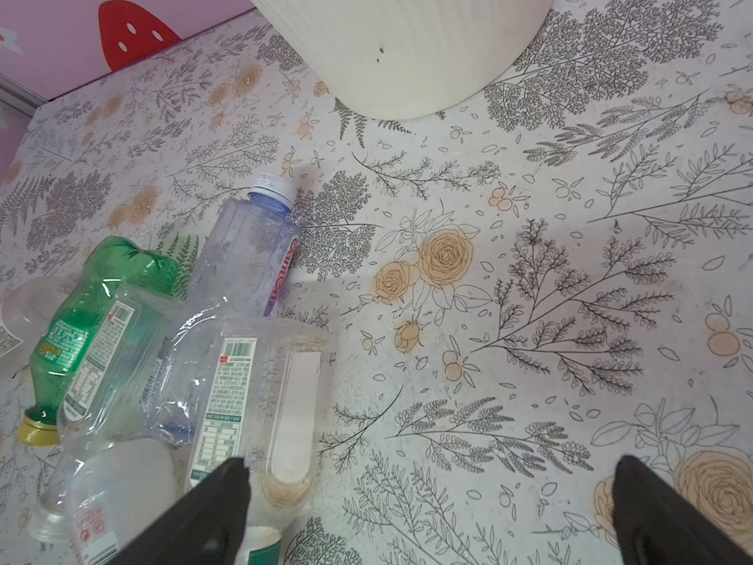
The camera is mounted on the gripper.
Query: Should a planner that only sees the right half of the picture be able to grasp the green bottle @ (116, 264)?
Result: No.
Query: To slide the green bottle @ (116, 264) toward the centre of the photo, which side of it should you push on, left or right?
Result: Left.
